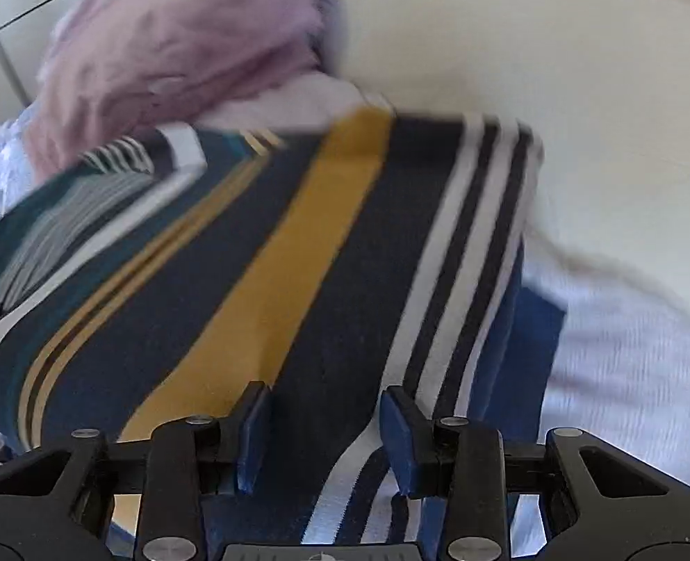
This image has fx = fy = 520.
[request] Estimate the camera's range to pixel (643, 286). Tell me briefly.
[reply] About 338mm.
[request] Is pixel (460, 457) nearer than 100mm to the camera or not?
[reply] Yes.
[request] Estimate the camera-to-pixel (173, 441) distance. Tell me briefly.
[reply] Roughly 87mm.
